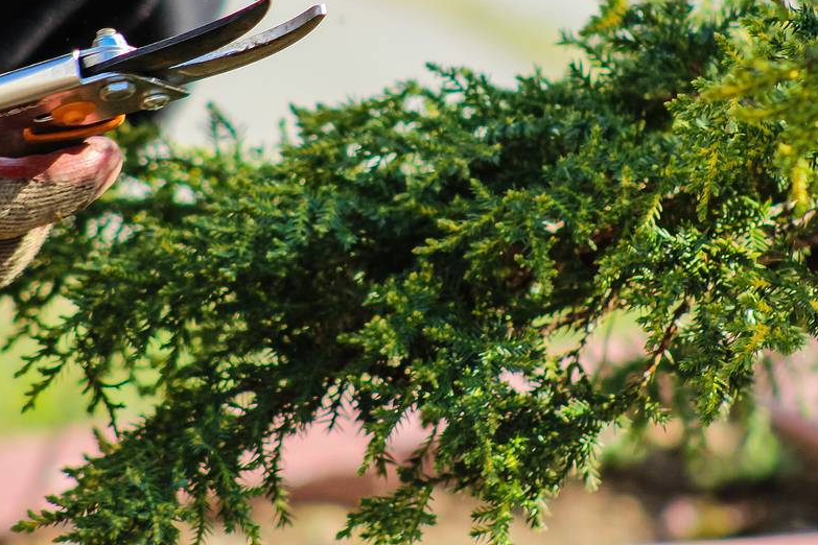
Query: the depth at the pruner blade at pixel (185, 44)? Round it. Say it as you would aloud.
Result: sixty-one centimetres
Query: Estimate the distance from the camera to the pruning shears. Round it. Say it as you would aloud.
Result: sixty centimetres
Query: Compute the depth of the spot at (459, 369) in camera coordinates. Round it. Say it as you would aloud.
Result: sixty centimetres
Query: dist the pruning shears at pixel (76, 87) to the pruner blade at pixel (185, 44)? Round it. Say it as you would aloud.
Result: four centimetres
